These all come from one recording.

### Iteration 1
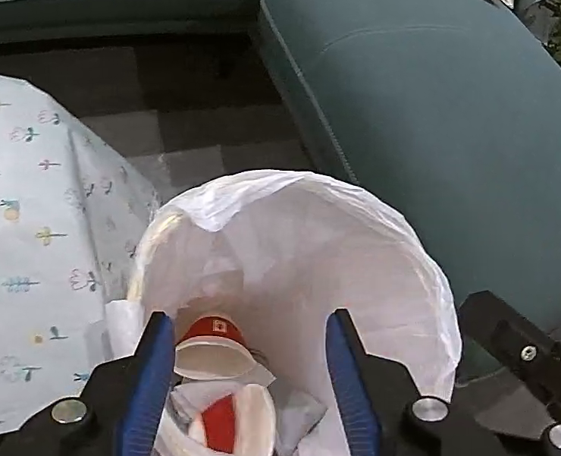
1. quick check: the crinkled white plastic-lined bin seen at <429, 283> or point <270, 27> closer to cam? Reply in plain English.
The crinkled white plastic-lined bin seen at <429, 283> is nearer the lens.
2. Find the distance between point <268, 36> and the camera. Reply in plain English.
Somewhere near 790 mm.

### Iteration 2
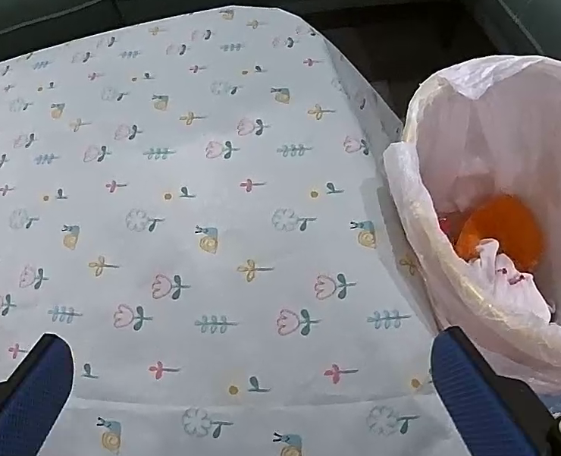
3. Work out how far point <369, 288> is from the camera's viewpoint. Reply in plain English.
Maybe 267 mm.
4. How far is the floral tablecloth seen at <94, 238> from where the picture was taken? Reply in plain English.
Roughly 296 mm from the viewpoint.
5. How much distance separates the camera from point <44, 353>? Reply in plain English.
Close to 98 mm.
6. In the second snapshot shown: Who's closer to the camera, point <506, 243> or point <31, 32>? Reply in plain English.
Point <506, 243>, I think.
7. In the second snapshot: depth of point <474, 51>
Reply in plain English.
Approximately 1039 mm.
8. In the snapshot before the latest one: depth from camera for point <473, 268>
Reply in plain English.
546 mm from the camera.
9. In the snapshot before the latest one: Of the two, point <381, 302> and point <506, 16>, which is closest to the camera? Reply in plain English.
The nearer one is point <381, 302>.
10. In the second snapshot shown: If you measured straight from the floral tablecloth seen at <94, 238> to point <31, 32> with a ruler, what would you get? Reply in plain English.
About 647 mm.
